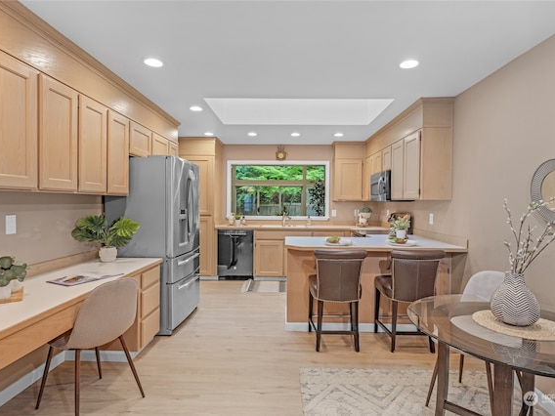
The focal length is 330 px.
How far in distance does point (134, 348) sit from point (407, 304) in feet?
8.67

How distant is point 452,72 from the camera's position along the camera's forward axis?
2.74 metres

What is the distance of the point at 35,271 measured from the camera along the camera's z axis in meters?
2.41

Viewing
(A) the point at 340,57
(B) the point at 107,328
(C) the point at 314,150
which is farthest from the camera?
(C) the point at 314,150

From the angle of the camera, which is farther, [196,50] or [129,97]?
[129,97]

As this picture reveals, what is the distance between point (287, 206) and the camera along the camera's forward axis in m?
6.42

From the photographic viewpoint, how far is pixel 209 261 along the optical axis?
5569 mm

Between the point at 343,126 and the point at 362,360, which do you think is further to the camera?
the point at 343,126

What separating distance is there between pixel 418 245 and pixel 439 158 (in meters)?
0.98

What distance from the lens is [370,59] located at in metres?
2.48

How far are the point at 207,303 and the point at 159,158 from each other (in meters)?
2.09

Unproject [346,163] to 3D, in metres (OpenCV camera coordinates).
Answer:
(1.23, -0.79, 5.81)

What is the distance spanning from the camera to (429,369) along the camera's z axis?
266 centimetres

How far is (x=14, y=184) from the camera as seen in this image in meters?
1.87

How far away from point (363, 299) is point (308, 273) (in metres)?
0.65

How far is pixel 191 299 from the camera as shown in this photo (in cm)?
371

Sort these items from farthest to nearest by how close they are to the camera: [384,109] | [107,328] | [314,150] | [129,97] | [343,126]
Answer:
[314,150]
[343,126]
[384,109]
[129,97]
[107,328]

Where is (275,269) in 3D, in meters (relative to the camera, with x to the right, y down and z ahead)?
(-0.04, 1.05, 5.60)

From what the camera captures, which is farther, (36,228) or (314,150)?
(314,150)

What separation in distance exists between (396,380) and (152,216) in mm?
2567

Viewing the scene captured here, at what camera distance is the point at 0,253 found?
2121mm

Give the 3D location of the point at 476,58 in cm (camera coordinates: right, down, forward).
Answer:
(152, -115, 248)

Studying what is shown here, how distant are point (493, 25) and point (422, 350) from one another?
2.66 metres
